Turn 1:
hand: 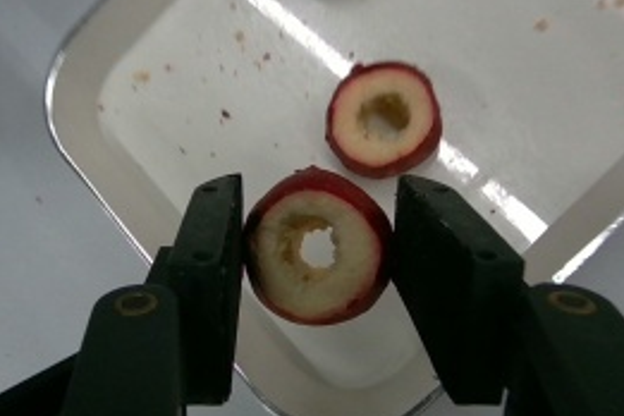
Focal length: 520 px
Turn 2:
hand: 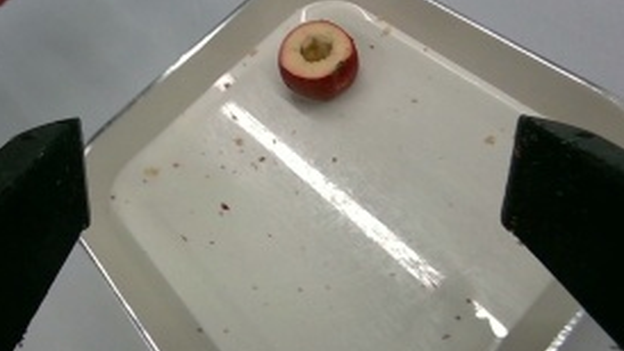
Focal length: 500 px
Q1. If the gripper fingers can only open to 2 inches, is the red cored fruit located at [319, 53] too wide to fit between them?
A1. Nope.

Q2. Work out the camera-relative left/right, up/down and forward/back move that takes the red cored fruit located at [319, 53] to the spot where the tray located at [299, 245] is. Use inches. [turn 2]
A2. 0.4 inches left, 2.6 inches down, 0.8 inches back.

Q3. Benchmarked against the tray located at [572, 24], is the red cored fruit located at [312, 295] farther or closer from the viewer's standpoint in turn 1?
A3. Closer.

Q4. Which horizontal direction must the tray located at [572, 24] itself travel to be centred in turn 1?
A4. Left.

